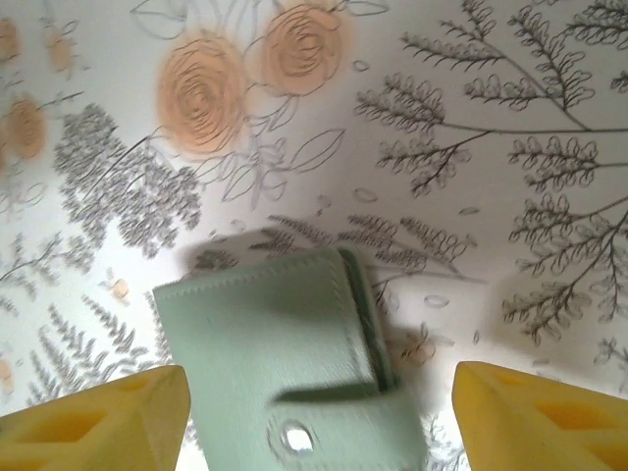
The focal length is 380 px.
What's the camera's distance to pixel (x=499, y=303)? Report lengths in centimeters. 10.3
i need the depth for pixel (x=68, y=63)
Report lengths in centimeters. 15.9
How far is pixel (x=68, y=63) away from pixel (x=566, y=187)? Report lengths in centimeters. 18.8
